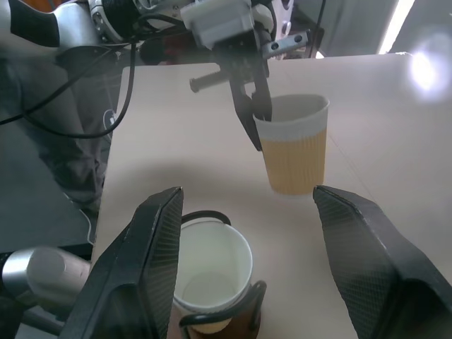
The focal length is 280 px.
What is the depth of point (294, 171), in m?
0.268
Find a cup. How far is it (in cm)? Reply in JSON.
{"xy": [292, 138], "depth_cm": 24.3}
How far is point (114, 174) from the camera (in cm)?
43.3
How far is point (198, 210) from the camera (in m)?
0.390
